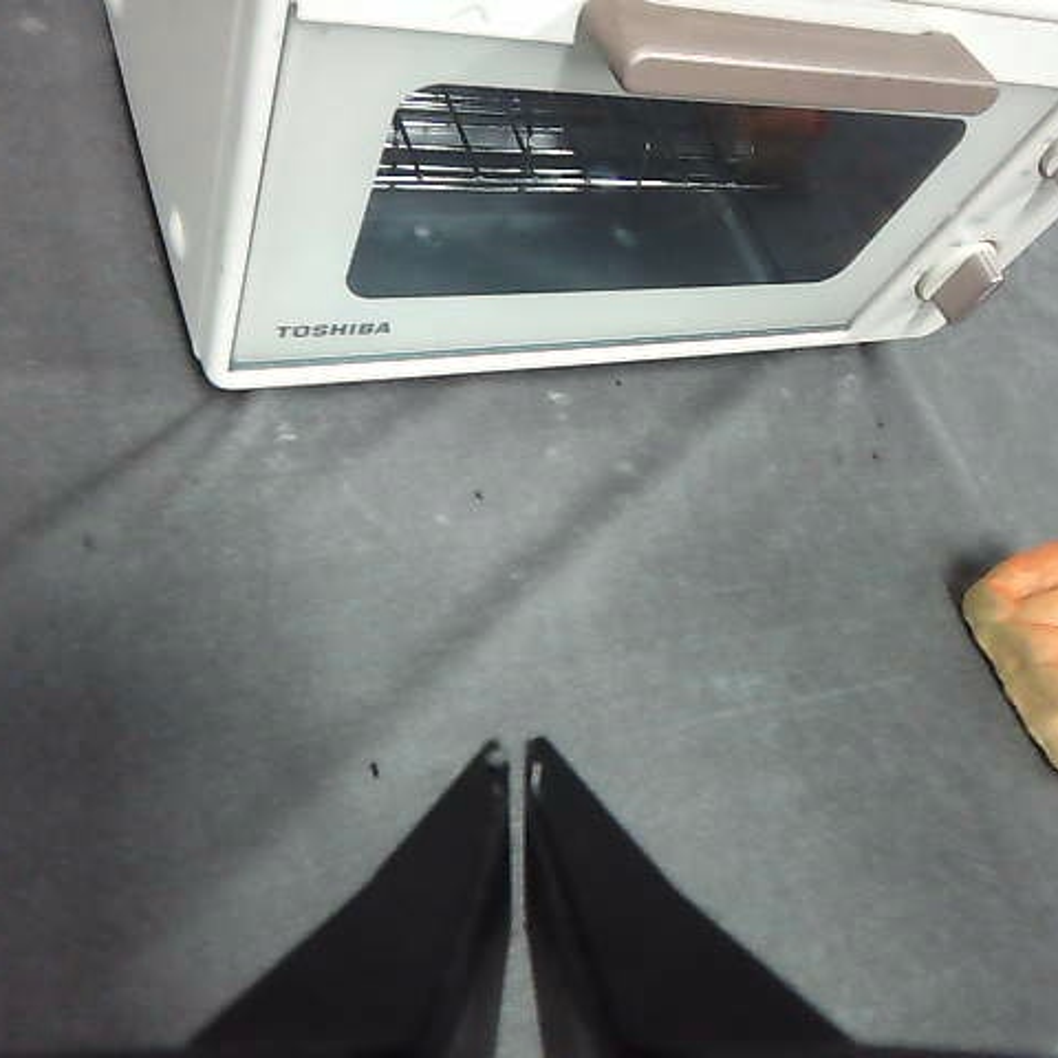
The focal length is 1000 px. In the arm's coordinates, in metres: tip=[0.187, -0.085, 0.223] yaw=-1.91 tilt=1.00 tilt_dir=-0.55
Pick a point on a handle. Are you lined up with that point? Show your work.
Handle: pixel (686, 54)
Where the gripper would land if lowered vertically: (305, 1003)
Error right in the picture ~ 0.045 m
Error up in the picture ~ 0.188 m
Picture right, in the arm's axes = (cos(yaw), sin(yaw)) = (cos(-1.91), sin(-1.91)) = (-0.333, -0.943)
Picture up, in the arm's axes = (-sin(yaw), cos(yaw)) = (0.943, -0.333)
Move = error right * picture right + error up * picture up = 0.045 * (-0.333, -0.943) + 0.188 * (0.943, -0.333) = (0.162, -0.105) m
New position = tip + move = (0.187, -0.085) + (0.162, -0.105) = (0.349, -0.190) m
Distance to move = sqrt(0.162**2 + (-0.105)**2) = 0.193 m
Lined up (within 0.02 m)? 0.193 >= 0.02, so no
